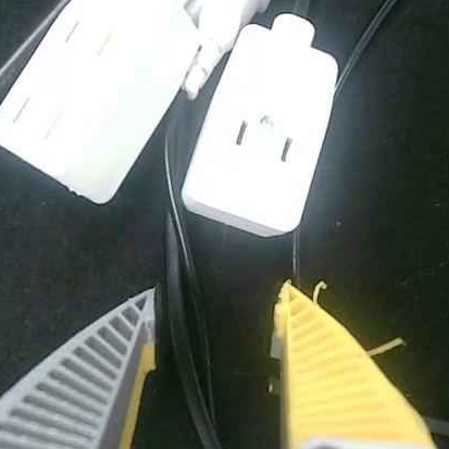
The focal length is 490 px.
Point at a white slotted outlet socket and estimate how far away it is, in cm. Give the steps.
Pixel: (260, 133)
Edge pixels: (234, 226), (301, 17)
Apparent size = √((301 − 234)² + (226 − 17)²) = 219 px
True size ≈ 5.9 cm
Distance = focal length × true size ÷ apparent size = 490 × 5.9 ÷ 219 = 13.2 cm
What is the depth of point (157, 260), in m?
0.141
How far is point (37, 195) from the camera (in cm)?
13.7
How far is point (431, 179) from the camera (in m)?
0.155
